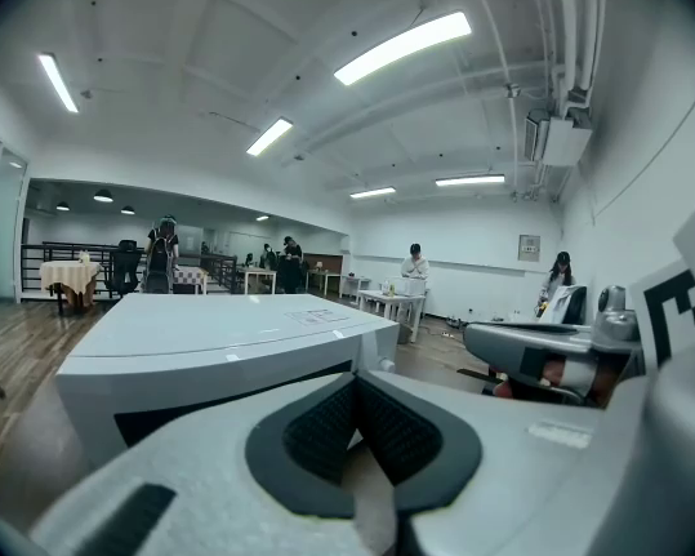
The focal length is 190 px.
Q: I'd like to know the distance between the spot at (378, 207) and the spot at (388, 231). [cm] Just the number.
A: 86.3
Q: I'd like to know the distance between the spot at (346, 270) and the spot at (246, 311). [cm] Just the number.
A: 589.1
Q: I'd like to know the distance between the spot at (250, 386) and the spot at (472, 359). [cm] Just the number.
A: 315.7
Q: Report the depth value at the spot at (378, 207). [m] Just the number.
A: 5.631
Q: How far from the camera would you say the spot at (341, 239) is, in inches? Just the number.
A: 244.2
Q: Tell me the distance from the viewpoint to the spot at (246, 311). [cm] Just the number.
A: 30.5
